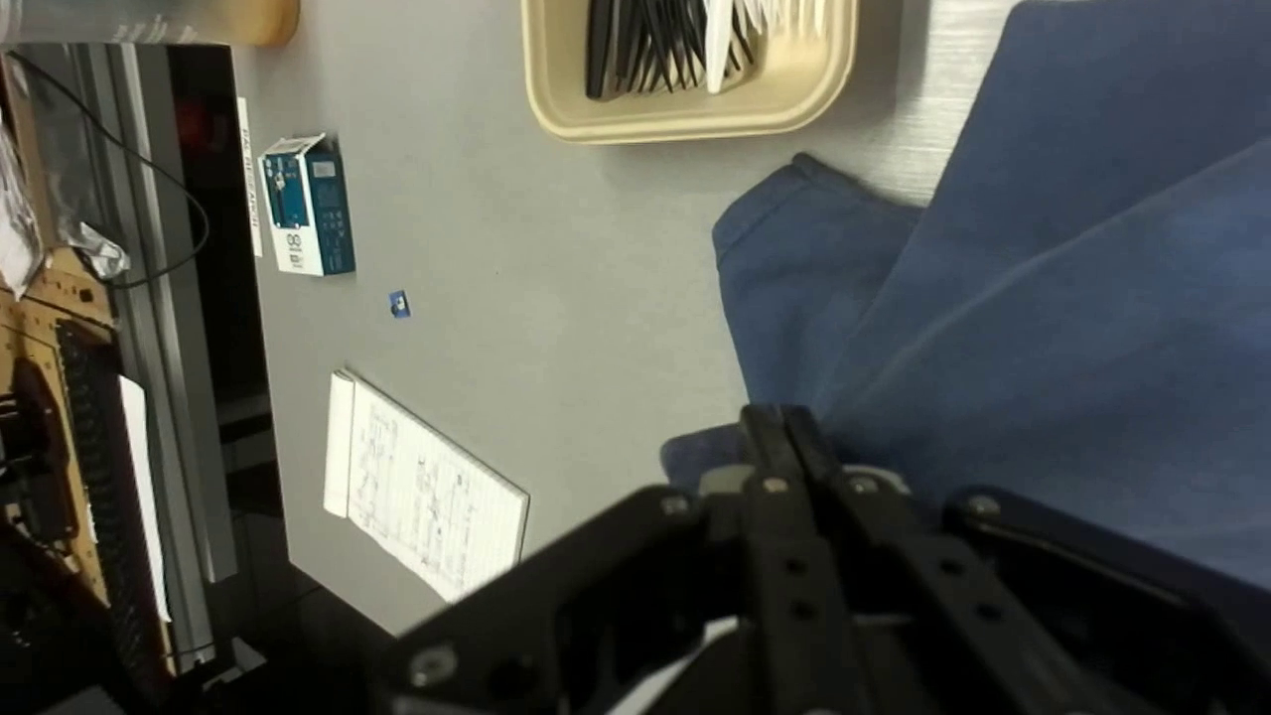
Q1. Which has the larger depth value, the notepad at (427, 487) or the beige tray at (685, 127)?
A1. The notepad

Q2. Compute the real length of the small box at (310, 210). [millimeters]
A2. 97 mm

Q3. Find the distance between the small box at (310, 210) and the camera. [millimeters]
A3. 502 mm

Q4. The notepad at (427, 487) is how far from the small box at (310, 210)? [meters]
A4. 0.211 m

